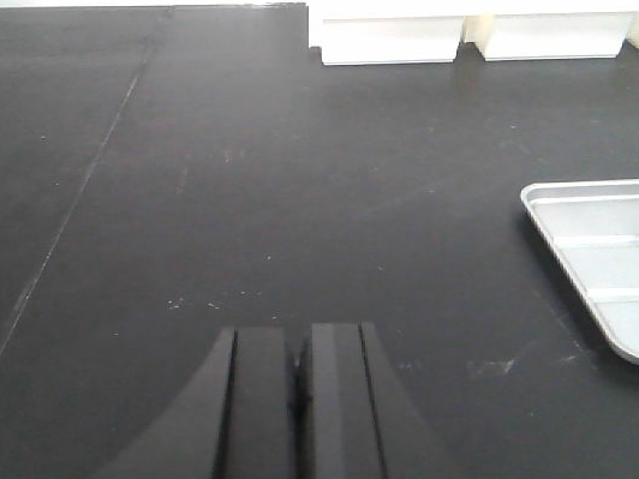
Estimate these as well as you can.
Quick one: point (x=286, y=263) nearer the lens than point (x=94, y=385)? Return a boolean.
false
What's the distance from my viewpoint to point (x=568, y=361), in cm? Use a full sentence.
Measured from the camera, point (x=568, y=361) is 29.4 cm away.
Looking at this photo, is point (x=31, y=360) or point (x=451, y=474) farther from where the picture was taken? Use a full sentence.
Of point (x=31, y=360) and point (x=451, y=474), the more distant from the viewpoint is point (x=31, y=360).
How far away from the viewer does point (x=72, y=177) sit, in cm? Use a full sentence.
The camera is separated from point (x=72, y=177) by 41.7 cm.
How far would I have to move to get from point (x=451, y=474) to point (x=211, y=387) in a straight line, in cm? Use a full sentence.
Point (x=451, y=474) and point (x=211, y=387) are 3.7 cm apart.
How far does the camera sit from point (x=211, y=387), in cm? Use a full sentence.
Measured from the camera, point (x=211, y=387) is 9.2 cm away.
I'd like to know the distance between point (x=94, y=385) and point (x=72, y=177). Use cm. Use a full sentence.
The segment joining point (x=94, y=385) and point (x=72, y=177) has a length of 19.2 cm.
